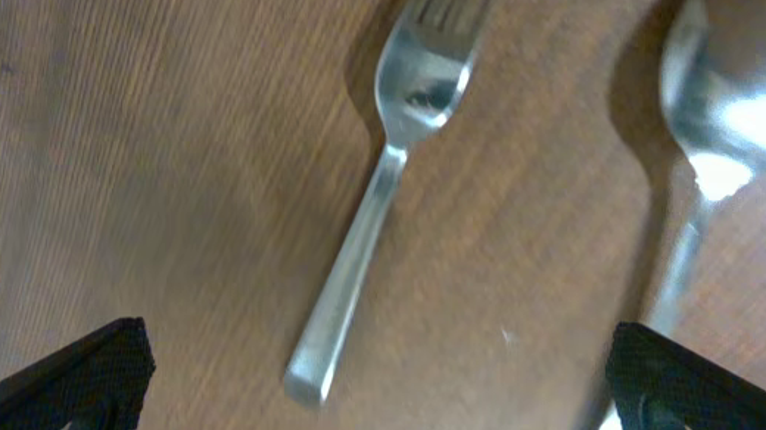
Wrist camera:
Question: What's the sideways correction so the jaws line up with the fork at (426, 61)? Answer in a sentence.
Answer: It's 1.7 cm to the right.

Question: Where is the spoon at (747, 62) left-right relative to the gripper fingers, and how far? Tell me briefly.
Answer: For the spoon at (747, 62): 10.7 cm to the right.

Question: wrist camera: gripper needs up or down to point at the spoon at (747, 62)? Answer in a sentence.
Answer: Move up in the image.

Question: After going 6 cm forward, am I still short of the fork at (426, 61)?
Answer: Yes

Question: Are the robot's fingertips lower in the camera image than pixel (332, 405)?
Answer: No.

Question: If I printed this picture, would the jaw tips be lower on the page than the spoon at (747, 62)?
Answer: Yes.

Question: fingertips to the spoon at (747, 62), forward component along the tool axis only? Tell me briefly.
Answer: 6.6 cm forward.

